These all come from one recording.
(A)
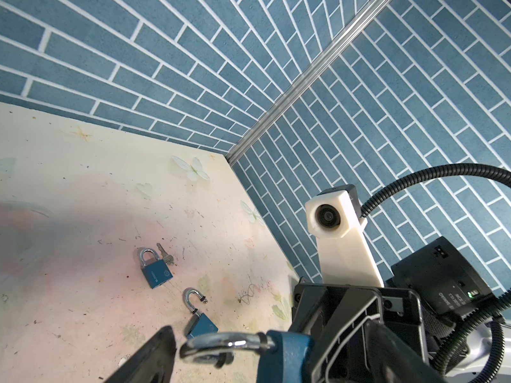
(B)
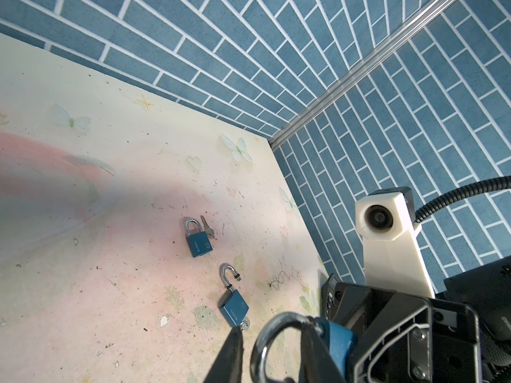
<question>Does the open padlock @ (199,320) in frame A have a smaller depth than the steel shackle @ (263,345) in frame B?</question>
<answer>No.</answer>
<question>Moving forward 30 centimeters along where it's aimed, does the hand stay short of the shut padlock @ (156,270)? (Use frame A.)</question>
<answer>No.</answer>
